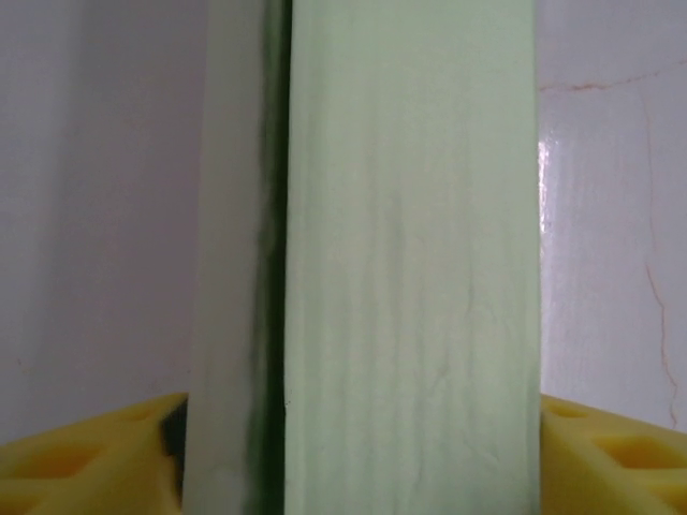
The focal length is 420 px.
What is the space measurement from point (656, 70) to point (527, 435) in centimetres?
18.1

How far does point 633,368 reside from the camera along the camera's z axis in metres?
0.166

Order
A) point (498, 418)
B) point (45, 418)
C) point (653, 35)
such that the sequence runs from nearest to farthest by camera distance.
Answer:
point (498, 418)
point (45, 418)
point (653, 35)

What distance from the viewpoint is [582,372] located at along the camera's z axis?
165mm

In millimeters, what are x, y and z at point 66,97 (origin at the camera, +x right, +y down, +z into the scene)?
(-108, -62, 162)

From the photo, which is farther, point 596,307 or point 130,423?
point 596,307

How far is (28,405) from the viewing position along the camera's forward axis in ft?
0.504

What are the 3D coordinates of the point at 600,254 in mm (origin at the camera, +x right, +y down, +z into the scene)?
(103, -1, 168)

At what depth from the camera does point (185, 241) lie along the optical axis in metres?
0.160

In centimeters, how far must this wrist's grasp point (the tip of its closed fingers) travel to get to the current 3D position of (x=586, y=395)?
11.9

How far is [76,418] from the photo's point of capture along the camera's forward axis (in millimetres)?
154

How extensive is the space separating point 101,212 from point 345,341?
0.136 meters

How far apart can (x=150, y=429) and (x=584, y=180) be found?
17.4cm

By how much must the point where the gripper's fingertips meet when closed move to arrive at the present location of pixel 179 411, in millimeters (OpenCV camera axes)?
(-34, -4, -11)

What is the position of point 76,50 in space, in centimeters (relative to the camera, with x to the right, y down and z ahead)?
(-10.5, -8.1, 16.3)

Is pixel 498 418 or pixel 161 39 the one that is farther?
pixel 161 39

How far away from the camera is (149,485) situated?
7.3 centimetres

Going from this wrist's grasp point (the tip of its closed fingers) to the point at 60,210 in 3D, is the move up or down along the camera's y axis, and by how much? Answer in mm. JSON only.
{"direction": "up", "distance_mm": 52}

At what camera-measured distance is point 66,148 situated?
16.1cm

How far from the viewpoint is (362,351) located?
0.065 m

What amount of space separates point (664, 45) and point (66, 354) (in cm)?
27.0

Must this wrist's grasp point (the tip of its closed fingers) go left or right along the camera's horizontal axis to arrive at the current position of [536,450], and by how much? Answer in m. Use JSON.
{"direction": "right", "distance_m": 0.030}

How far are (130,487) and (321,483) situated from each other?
0.031 meters

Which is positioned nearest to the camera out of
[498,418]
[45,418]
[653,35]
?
[498,418]

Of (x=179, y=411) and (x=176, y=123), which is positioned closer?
(x=179, y=411)

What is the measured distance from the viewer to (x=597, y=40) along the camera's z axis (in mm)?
174

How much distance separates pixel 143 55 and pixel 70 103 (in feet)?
0.111
